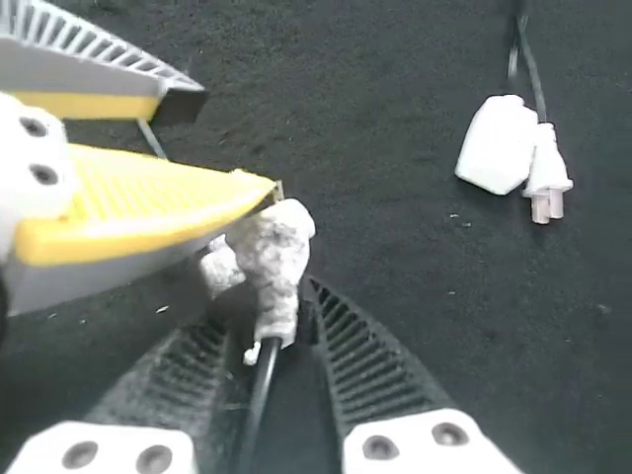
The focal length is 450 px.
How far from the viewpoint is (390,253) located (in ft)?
0.73

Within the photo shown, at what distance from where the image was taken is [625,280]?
9.38 inches

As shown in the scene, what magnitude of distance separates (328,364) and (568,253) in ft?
0.64

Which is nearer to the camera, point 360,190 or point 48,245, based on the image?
point 48,245

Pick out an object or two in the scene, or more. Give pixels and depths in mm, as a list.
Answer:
- corded plug [272,248]: 116 mm

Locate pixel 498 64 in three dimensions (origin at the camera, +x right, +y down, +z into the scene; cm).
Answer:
(11.5, -10.2, 27.6)

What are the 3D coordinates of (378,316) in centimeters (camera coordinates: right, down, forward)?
(3.2, 4.1, 21.2)

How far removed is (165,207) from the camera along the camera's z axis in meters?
0.10

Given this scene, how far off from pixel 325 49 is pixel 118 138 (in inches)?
4.92

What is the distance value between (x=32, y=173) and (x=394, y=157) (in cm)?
19.0

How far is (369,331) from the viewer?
106 millimetres

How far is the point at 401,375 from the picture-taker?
0.300 ft

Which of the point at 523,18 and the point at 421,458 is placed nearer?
the point at 421,458

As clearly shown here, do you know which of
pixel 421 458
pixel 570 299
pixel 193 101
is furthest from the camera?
pixel 570 299

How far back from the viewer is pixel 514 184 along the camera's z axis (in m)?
0.23

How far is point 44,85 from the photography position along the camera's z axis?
123mm

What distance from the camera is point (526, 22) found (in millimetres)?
293

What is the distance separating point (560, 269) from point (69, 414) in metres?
0.24
